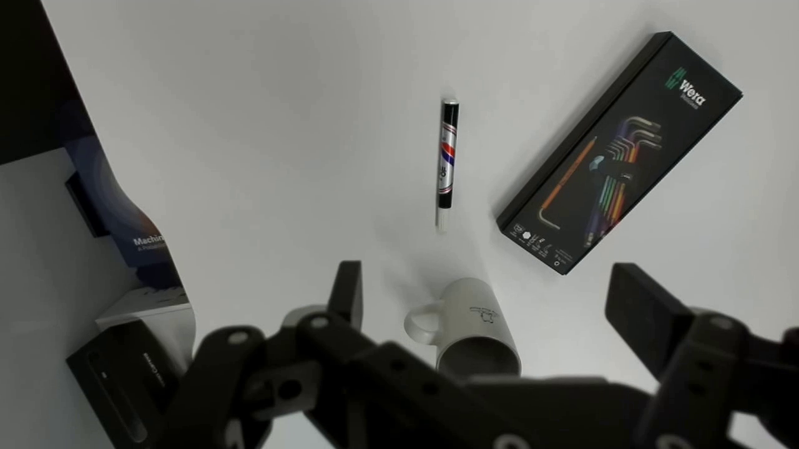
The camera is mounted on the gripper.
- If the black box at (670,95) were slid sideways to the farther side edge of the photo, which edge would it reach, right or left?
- left
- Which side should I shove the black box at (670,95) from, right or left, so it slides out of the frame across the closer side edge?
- left
